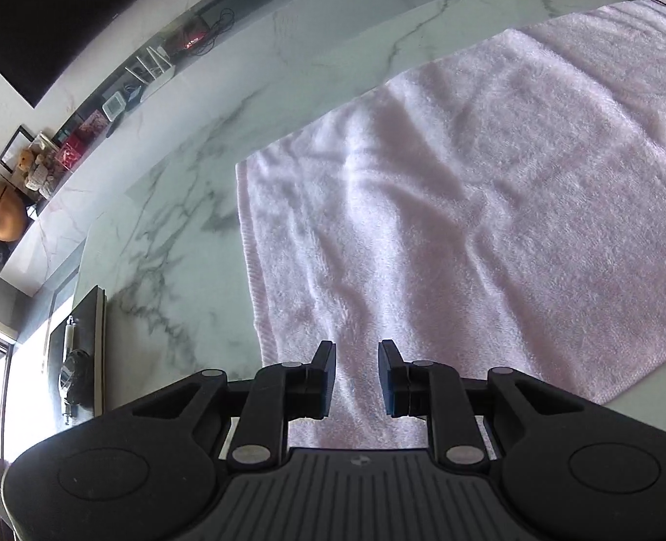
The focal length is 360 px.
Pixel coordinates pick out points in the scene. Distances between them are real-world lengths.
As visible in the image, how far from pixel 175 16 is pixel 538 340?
1692 millimetres

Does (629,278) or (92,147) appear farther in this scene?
(92,147)

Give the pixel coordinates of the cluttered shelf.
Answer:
(59, 147)

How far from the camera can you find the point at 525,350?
17.1cm

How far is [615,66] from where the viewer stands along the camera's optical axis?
8.27 inches

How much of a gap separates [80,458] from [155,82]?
65.03 inches

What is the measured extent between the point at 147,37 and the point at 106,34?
203 millimetres

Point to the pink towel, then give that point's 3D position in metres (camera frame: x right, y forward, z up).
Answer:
(473,211), at (0.094, 0.227, 0.040)

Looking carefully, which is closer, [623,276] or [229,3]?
[623,276]

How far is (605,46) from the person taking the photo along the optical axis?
0.230 meters

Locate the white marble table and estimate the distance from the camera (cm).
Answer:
(180,211), 39.8 cm

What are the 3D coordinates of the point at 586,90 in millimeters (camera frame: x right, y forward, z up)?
(205, 215, 147)

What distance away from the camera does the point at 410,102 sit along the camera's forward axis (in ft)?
1.025

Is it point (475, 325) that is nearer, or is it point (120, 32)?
point (475, 325)

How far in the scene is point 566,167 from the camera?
0.677 feet

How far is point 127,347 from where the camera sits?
32.8 cm

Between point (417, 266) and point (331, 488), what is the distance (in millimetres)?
187

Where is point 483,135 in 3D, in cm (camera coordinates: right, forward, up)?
(11.7, 25.3, 10.7)

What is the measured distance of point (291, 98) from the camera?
16.35 inches

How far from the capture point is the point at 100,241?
1.608 feet
